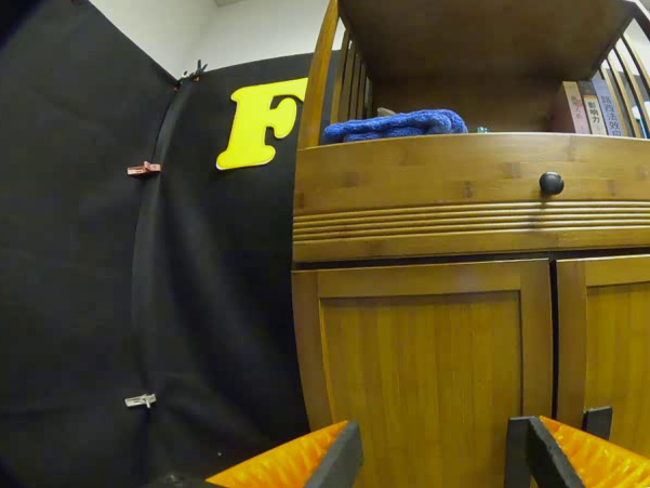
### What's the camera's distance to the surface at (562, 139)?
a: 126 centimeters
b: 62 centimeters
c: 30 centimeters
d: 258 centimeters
c: 30 centimeters

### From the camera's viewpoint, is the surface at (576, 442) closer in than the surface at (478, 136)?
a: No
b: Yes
b: Yes

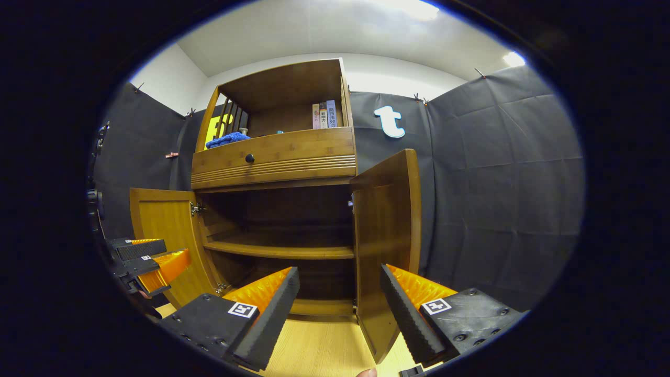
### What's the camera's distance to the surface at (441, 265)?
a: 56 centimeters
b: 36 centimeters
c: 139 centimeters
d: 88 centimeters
d: 88 centimeters

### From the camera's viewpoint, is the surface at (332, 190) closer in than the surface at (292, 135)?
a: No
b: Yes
a: No

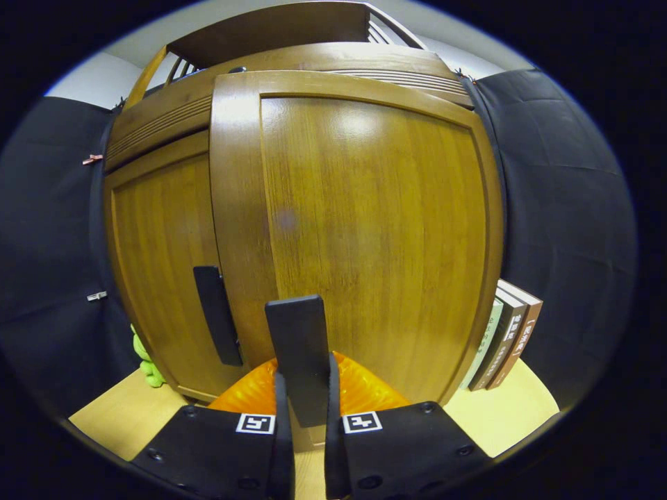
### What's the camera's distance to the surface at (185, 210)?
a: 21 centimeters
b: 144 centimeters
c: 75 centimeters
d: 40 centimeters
a: 21 centimeters

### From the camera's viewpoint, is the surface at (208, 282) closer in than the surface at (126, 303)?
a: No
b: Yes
b: Yes

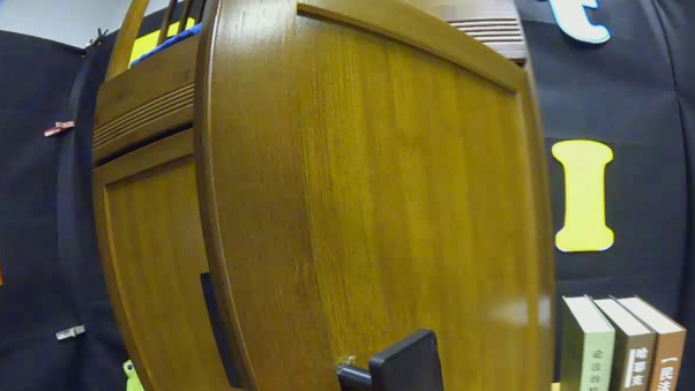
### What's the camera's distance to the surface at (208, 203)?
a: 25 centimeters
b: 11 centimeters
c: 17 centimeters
b: 11 centimeters

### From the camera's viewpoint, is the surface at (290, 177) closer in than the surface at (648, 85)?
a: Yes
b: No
a: Yes

